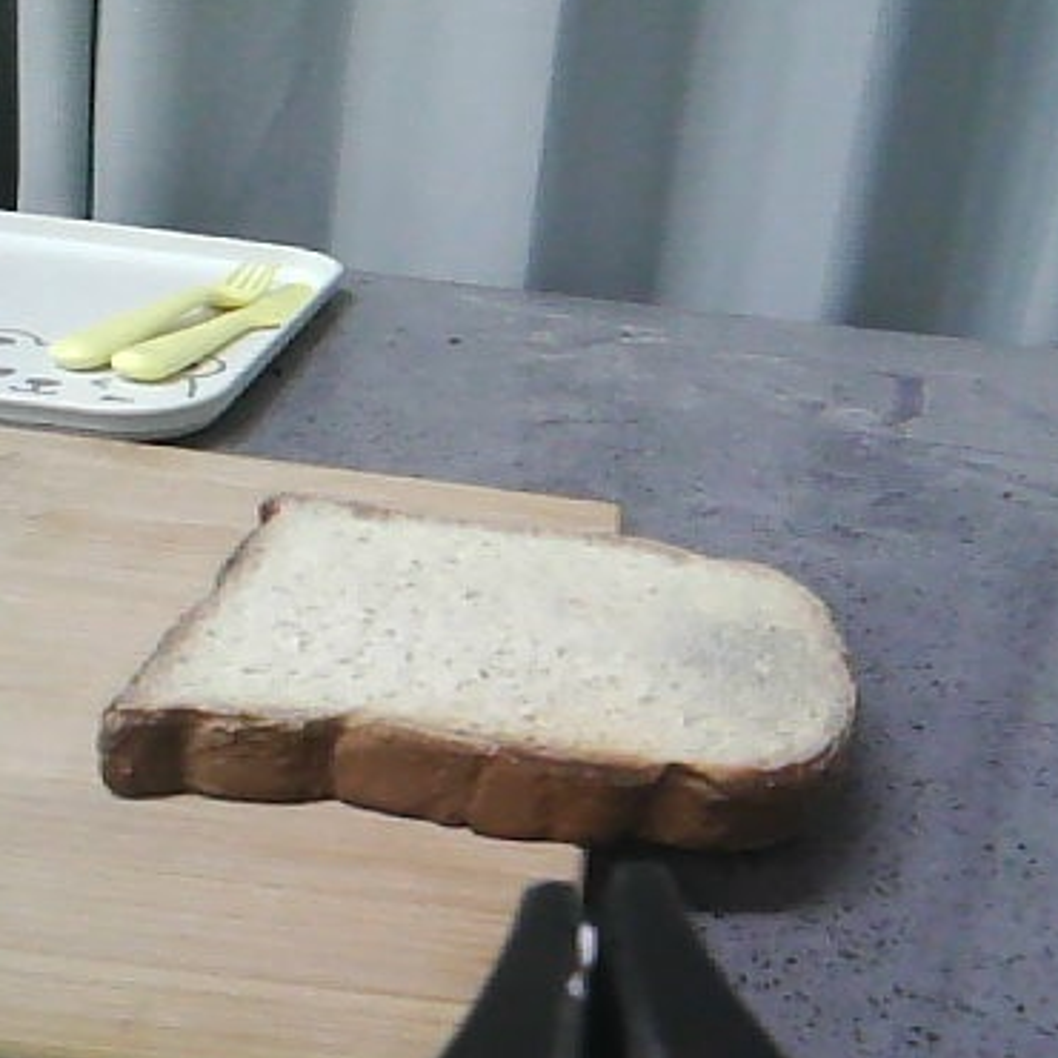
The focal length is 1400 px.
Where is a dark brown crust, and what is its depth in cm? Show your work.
Pixel: (436, 776)
Edges: (100, 765), (824, 785)
Size in pixels = √((824 - 100)² + (785 - 765)²) = 724 px
True size ≈ 13.1 cm
Distance from the camera = focal length · true size / size in pixels = 1400 · 13.1 / 724 = 25.3 cm
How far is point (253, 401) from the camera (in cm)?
51.4
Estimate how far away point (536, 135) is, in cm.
71.7
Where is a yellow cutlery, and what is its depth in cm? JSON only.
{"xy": [178, 330], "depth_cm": 56.9}
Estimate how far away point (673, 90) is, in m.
0.711
